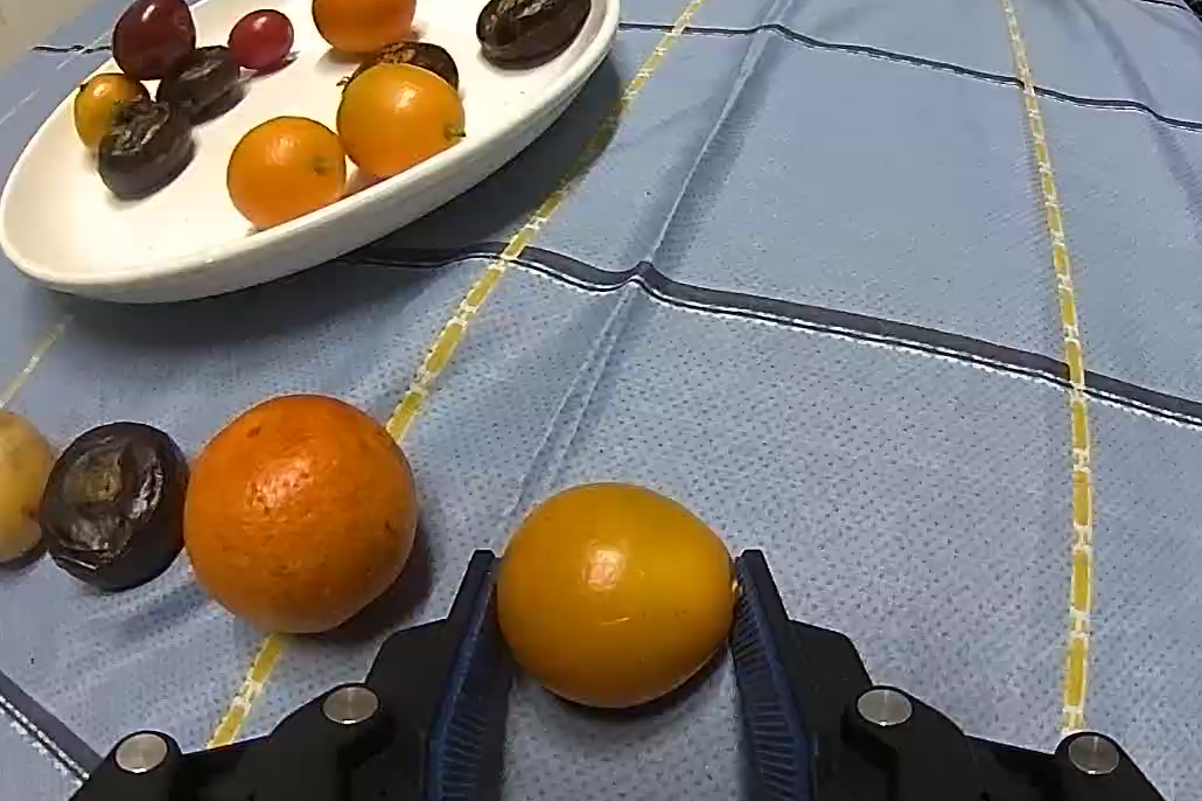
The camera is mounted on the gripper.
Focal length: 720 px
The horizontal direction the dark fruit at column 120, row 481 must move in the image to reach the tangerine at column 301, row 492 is right.
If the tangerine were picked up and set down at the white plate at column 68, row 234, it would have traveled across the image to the left.
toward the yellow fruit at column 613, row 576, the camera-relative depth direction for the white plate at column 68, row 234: closer
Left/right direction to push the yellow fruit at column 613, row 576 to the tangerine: left.
